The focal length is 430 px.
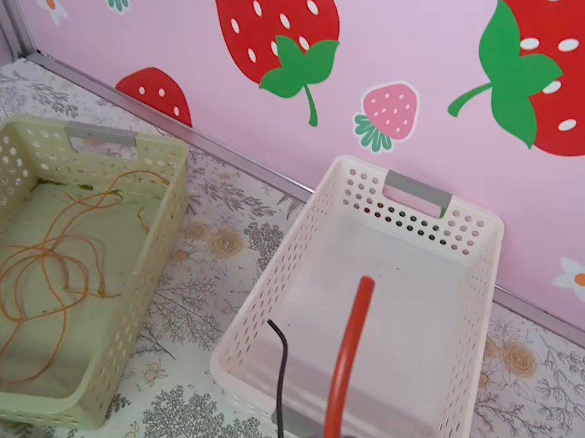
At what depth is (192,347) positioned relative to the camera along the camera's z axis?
0.444m

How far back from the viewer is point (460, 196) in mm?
490

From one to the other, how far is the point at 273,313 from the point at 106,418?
0.571ft

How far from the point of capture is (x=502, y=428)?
1.324 feet

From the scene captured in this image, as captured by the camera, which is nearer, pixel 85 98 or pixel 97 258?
pixel 97 258

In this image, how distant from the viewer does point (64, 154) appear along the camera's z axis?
54.1 centimetres

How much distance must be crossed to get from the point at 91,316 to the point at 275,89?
322 millimetres

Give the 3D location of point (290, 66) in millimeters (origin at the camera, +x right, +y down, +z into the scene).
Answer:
(0, -172, 522)

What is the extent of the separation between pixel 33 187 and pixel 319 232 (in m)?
0.358

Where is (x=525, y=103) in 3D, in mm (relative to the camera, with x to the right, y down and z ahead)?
(224, -104, 392)

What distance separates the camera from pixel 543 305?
0.511m

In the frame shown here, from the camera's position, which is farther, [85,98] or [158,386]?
[85,98]

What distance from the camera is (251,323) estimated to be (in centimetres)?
40.5

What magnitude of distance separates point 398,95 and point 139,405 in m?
0.387

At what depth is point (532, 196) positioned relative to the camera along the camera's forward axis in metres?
0.440

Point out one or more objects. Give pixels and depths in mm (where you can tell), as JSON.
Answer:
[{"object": "pale yellow-green perforated plastic basket", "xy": [152, 252], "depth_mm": 438}, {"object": "white perforated plastic basket", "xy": [476, 239], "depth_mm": 491}, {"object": "thin red cable", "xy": [350, 353]}]

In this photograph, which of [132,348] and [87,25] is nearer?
[132,348]

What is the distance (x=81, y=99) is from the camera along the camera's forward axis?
0.689 metres
